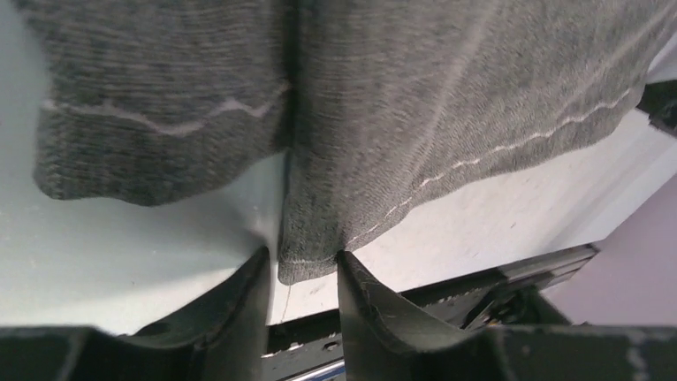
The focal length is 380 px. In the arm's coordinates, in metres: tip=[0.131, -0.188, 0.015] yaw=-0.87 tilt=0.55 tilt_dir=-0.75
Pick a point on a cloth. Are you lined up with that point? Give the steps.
Cloth: at (420, 96)
Going straight down, the gripper lands at: (300, 259)
Offset right in the picture ≈ 0.042 m
Offset up in the picture ≈ 0.060 m
Picture right, in the arm's axes = (cos(yaw), sin(yaw)) = (cos(-0.87), sin(-0.87)) = (0.645, -0.764)
Picture up, in the arm's axes = (-sin(yaw), cos(yaw)) = (0.764, 0.645)
Move = offset right * picture right + offset up * picture up = 0.042 * (0.645, -0.764) + 0.060 * (0.764, 0.645) = (0.073, 0.007) m
Goal = tip + move = (0.131, -0.188) + (0.073, 0.007) = (0.204, -0.181) m
Distance to move = sqrt(0.073^2 + 0.007^2) = 0.073 m
Lined up (within 0.02 m)? 0.073 >= 0.02, so no
